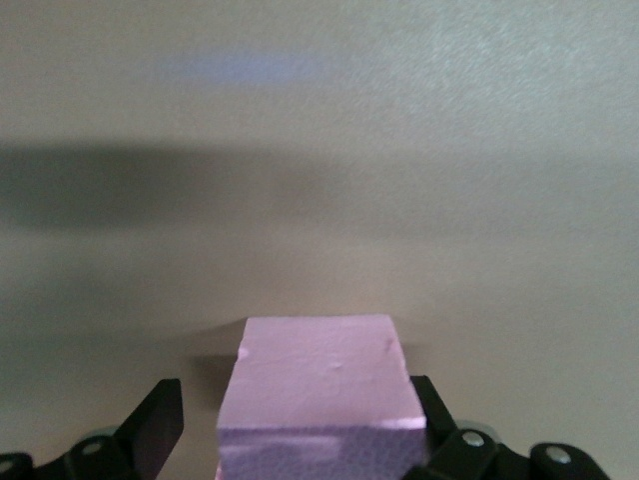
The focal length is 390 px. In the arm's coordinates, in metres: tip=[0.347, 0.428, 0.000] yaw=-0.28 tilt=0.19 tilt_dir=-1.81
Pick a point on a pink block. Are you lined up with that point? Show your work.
Pink block: pixel (319, 376)
Where the gripper would land: (296, 375)
Error right in the image ≈ 0.010 m
Error up in the image ≈ 0.026 m
Image right, in the arm's axes = (cos(yaw), sin(yaw)) = (cos(-0.28), sin(-0.28)) = (0.961, -0.276)
Image up, in the arm's axes = (-sin(yaw), cos(yaw)) = (0.276, 0.961)
Move = error right × image right + error up × image up = 0.010 × (0.961, -0.276) + 0.026 × (0.276, 0.961) = (0.017, 0.022) m
Goal = tip + move = (0.347, 0.428) + (0.017, 0.022) = (0.364, 0.450) m
Length of the move = √(0.017² + 0.022²) = 0.028 m
Lined up (within 0.02 m)? 0.028 ≥ 0.02, so no
